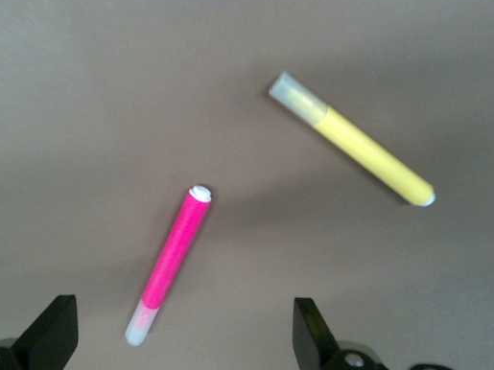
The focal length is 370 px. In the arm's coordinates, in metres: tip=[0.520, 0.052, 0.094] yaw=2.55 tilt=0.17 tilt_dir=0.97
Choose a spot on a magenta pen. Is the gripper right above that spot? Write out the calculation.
Magenta pen: pixel (197, 201)
Where the gripper would land: (196, 222)
Error right in the picture ~ 0.001 m
Error up in the picture ~ 0.015 m
Picture right, in the arm's axes = (cos(yaw), sin(yaw)) = (cos(2.55), sin(2.55)) = (-0.830, 0.558)
Picture up, in the arm's axes = (-sin(yaw), cos(yaw)) = (-0.558, -0.830)
Move = error right * picture right + error up * picture up = 0.001 * (-0.830, 0.558) + 0.015 * (-0.558, -0.830) = (-0.009, -0.012) m
Goal = tip + move = (0.520, 0.052) + (-0.009, -0.012) = (0.511, 0.040) m
Length of the move = sqrt((-0.009)**2 + (-0.012)**2) = 0.015 m
Lined up (within 0.02 m)? 0.015 < 0.02, so yes
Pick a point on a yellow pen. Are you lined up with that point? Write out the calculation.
Yellow pen: pixel (286, 91)
Where the gripper would land: (196, 222)
Error right in the picture ~ 0.057 m
Error up in the picture ~ 0.086 m
Picture right, in the arm's axes = (cos(yaw), sin(yaw)) = (cos(2.55), sin(2.55)) = (-0.830, 0.558)
Picture up, in the arm's axes = (-sin(yaw), cos(yaw)) = (-0.558, -0.830)
Move = error right * picture right + error up * picture up = 0.057 * (-0.830, 0.558) + 0.086 * (-0.558, -0.830) = (-0.095, -0.040) m
Goal = tip + move = (0.520, 0.052) + (-0.095, -0.040) = (0.425, 0.012) m
Length of the move = sqrt((-0.095)**2 + (-0.040)**2) = 0.103 m
Lined up (within 0.02 m)? 0.103 >= 0.02, so no
